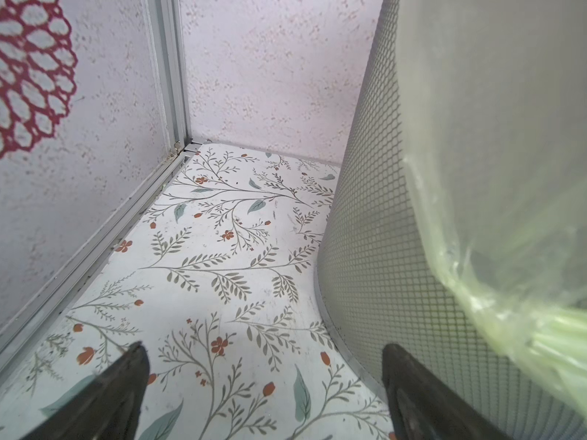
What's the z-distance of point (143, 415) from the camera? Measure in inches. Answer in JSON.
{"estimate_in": 6.2}

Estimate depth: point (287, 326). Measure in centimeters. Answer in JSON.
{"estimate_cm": 21.6}

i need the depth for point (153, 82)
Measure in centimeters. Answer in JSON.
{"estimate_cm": 36.5}

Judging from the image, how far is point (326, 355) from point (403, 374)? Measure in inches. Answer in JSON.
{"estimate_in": 5.1}

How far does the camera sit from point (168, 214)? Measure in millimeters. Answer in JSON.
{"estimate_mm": 289}

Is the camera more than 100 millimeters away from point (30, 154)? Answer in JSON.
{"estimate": true}

